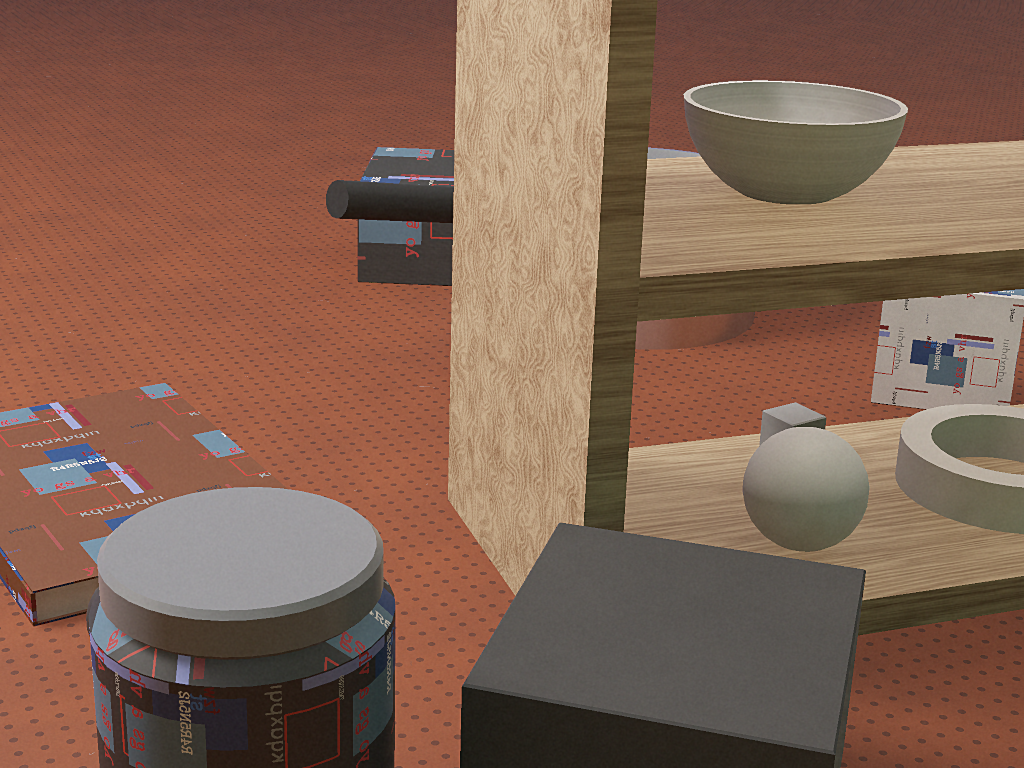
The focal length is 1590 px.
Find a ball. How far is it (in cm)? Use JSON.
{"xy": [805, 489], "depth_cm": 69.4}
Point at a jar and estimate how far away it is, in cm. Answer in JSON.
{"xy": [244, 635], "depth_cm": 41.8}
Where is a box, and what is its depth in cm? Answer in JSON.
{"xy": [948, 350], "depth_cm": 92.5}
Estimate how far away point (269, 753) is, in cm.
42.9
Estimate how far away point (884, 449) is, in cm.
84.0
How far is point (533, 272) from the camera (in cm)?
65.2
